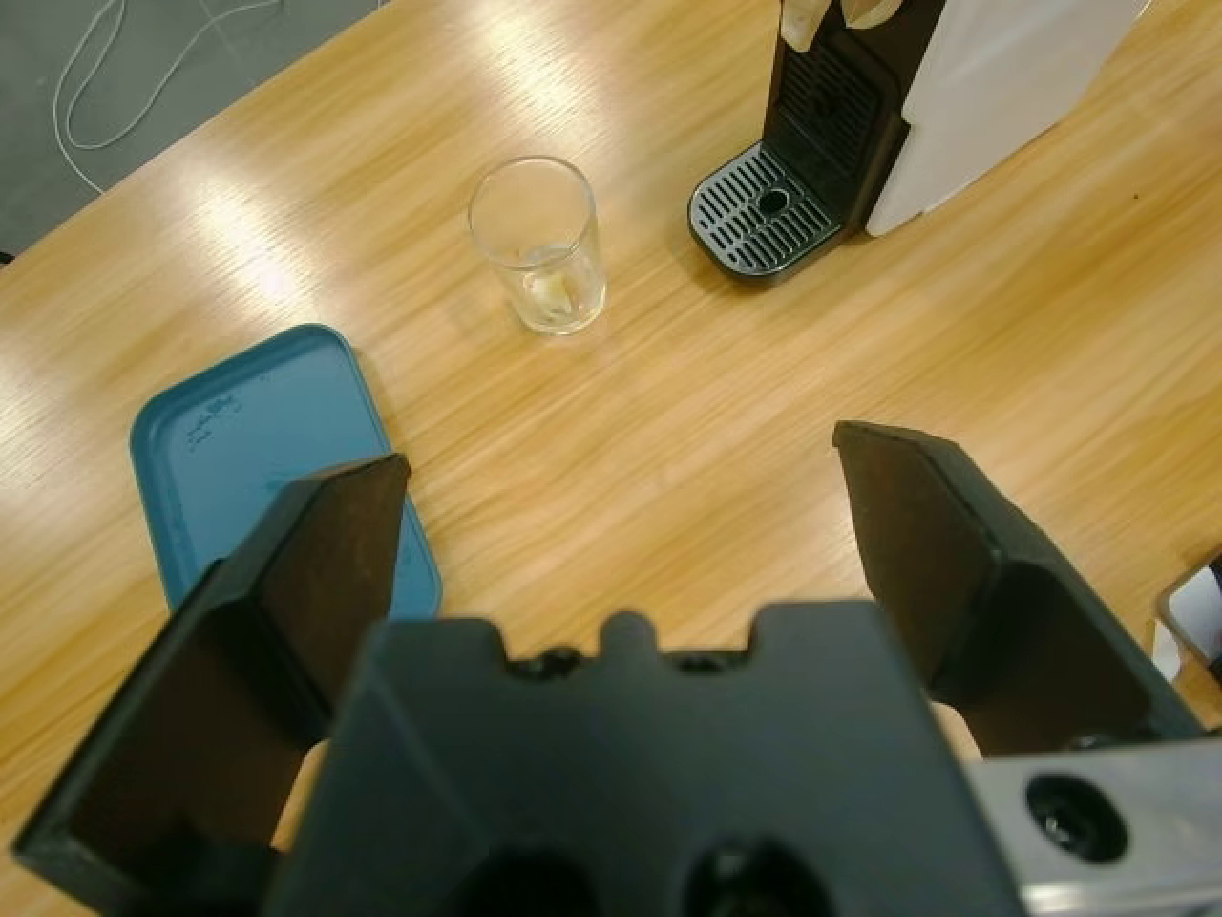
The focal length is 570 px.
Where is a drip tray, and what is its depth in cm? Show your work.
Pixel: (753, 214)
Endpoints: (712, 174), (799, 260)
Span in pixels = sqrt((799 - 712)^2 + (260 - 174)^2) = 122 px
True span ≈ 8.2 cm
Distance from the camera = focal length * true span / span in pixels = 570 * 8.2 / 122 = 38.3 cm
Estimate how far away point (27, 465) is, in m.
0.409
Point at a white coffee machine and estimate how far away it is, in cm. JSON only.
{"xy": [902, 100], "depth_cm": 26.5}
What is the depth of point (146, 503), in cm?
38.0
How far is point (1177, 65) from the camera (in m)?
0.384
